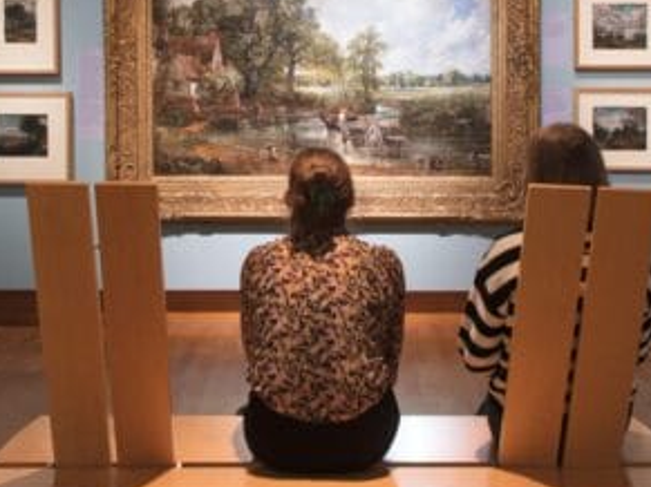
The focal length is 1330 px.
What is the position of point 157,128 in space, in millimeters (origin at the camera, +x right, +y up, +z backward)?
(-1387, 954, -10942)

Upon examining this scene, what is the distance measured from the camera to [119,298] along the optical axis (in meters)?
4.34

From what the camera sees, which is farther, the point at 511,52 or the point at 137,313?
the point at 511,52

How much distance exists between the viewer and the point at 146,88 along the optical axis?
35.8 ft

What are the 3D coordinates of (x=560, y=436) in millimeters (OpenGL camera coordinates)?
(799, -656, -4566)

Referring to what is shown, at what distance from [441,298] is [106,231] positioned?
706 centimetres

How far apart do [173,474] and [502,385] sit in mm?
1296

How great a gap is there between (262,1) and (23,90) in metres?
2.12

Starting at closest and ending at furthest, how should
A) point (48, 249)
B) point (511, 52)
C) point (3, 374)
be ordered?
point (48, 249) → point (3, 374) → point (511, 52)

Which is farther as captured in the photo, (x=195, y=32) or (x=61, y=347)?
(x=195, y=32)

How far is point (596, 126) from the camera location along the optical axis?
10862mm

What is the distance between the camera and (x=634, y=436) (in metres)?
4.96

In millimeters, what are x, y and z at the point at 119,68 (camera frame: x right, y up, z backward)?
(-1694, 1446, -10866)

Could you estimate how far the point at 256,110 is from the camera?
35.9 ft

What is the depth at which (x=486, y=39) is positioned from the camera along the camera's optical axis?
1087 cm

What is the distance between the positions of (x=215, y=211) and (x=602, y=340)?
269 inches

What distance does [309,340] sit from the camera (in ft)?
14.2

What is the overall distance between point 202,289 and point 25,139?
6.29 feet

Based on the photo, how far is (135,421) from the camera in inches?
178

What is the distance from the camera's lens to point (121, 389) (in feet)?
14.7

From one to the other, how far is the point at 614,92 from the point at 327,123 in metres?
2.37

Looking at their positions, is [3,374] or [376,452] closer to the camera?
[376,452]

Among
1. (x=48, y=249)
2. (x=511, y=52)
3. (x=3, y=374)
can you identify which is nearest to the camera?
(x=48, y=249)
